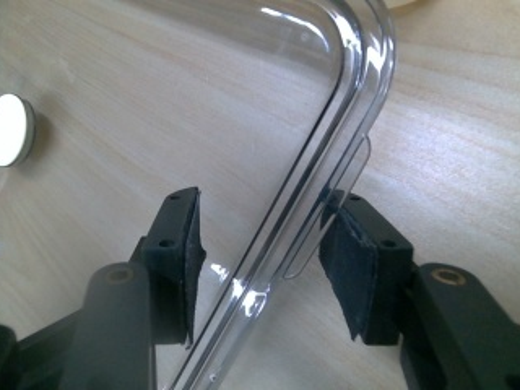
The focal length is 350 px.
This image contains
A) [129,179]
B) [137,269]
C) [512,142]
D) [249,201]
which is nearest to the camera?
[137,269]

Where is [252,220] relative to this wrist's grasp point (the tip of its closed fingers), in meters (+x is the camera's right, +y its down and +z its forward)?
(-0.002, 0.002, 0.008)

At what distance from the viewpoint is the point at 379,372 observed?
0.102 metres

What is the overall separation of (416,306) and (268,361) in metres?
0.063

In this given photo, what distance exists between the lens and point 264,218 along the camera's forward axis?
12.0cm

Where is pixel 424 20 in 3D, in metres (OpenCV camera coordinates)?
(0.049, -0.053, 0.110)

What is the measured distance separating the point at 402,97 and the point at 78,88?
0.469 ft

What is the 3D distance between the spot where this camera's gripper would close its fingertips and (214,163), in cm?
3.0

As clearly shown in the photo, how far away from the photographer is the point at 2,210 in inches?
6.89

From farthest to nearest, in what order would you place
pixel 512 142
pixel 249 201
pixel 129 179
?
pixel 129 179, pixel 249 201, pixel 512 142

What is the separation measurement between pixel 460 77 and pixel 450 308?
2.87 inches

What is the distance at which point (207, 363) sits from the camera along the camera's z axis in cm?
12.2

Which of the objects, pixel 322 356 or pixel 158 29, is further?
pixel 158 29

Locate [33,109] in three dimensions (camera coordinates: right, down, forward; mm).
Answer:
(-120, -45, 176)

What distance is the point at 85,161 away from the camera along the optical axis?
15.6cm

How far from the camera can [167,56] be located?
5.70 inches

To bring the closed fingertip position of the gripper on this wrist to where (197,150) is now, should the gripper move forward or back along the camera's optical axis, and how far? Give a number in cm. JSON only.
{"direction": "forward", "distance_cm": 2.1}

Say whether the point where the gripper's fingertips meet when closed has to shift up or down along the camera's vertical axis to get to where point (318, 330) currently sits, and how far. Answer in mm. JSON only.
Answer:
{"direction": "down", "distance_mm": 35}

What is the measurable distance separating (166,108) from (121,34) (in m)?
0.049

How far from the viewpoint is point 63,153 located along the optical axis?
0.162m

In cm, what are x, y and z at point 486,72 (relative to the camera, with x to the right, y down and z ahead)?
(6.2, -3.4, 10.2)

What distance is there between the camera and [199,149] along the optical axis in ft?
0.438

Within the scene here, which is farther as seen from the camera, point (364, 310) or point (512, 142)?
point (512, 142)

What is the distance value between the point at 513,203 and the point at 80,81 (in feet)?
0.579

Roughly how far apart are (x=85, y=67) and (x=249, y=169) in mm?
105

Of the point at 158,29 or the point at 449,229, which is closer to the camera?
the point at 449,229

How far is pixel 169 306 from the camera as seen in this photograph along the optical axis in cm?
7.1
